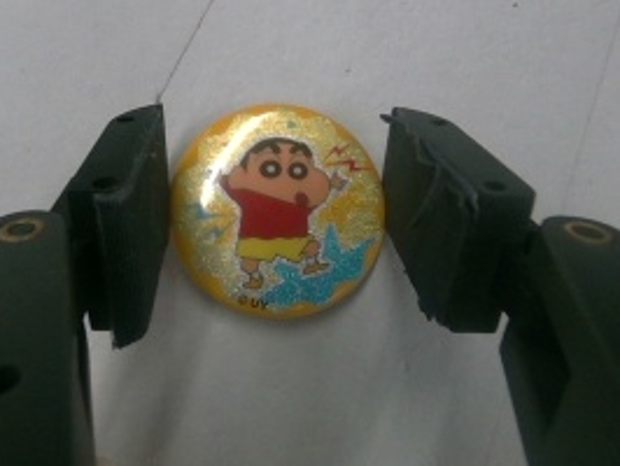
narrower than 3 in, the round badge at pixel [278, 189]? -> yes
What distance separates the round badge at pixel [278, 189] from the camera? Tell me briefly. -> The round badge at pixel [278, 189] appears at a camera distance of 9 cm.
